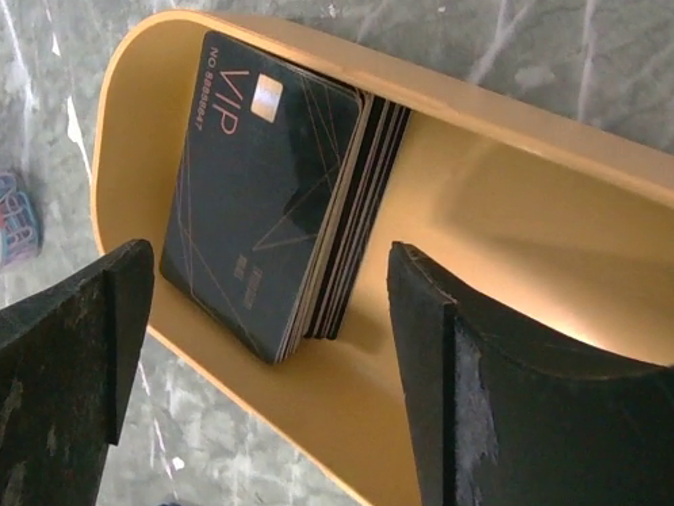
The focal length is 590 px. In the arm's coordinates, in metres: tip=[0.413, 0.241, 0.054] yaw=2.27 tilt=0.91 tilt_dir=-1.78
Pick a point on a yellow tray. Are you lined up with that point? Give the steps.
Yellow tray: at (598, 232)
Going straight down, the gripper lands at: (304, 245)
Error right in the picture ≈ 0.067 m
Error up in the picture ≈ 0.009 m
Picture right, in the arm's axes = (cos(yaw), sin(yaw)) = (cos(2.27), sin(2.27)) = (-0.644, 0.765)
Picture up, in the arm's axes = (-sin(yaw), cos(yaw)) = (-0.765, -0.644)
Move = error right × picture right + error up × picture up = 0.067 × (-0.644, 0.765) + 0.009 × (-0.765, -0.644) = (-0.050, 0.045) m
New position = tip + move = (0.413, 0.241) + (-0.050, 0.045) = (0.363, 0.286) m
Length of the move = √((-0.050)² + 0.045²) = 0.067 m
Lined up (within 0.02 m)? 0.067 ≥ 0.02, so no
